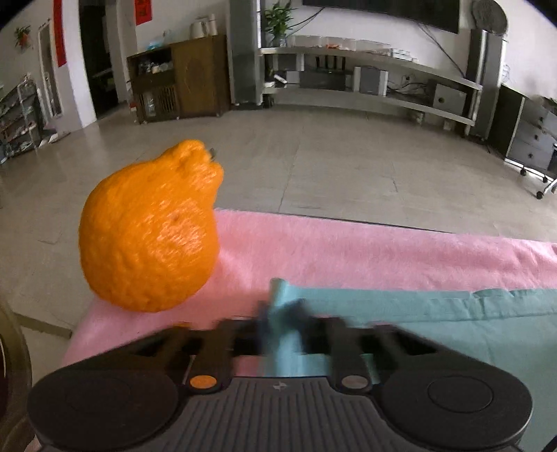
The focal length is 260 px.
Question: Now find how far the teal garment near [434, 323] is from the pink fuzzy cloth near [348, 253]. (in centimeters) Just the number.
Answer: 9.0

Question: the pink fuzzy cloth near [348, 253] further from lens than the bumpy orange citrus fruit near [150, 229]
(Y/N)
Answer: Y.

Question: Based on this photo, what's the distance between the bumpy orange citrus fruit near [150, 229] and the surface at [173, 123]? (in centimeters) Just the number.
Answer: 195.9

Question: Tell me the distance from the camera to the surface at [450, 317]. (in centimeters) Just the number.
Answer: 15.9

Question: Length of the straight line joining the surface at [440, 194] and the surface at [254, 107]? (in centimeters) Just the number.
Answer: 145.4

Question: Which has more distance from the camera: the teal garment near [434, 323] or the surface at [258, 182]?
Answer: surface at [258, 182]

